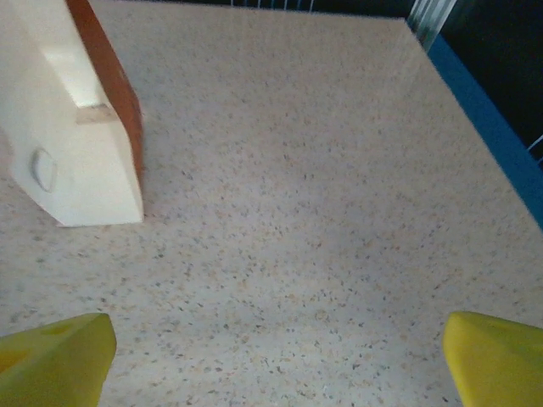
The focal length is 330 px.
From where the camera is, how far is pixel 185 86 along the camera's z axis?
1.069 ft

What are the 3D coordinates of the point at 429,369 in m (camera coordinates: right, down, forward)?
(0.098, 0.102, 0.206)

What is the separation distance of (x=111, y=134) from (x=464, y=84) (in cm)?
40.5

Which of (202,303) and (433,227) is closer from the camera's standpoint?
(202,303)

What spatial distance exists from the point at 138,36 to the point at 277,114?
18.5 cm

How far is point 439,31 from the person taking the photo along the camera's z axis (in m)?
0.473

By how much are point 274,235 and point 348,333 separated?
3.29 inches

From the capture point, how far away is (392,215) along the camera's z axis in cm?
26.9

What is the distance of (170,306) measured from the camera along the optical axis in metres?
0.207

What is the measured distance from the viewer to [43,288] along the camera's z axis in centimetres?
20.2

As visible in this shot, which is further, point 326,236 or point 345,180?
point 345,180

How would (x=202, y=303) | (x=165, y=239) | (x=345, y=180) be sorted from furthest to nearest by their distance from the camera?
(x=345, y=180)
(x=165, y=239)
(x=202, y=303)

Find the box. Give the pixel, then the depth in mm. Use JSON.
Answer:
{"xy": [59, 127], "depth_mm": 249}

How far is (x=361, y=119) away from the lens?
33.3 cm

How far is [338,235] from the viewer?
0.829 ft

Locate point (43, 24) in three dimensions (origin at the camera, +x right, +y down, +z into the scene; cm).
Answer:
(-15.5, -12.4, 22.3)

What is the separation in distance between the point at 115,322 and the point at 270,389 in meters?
0.099

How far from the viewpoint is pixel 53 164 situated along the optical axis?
22.8 centimetres
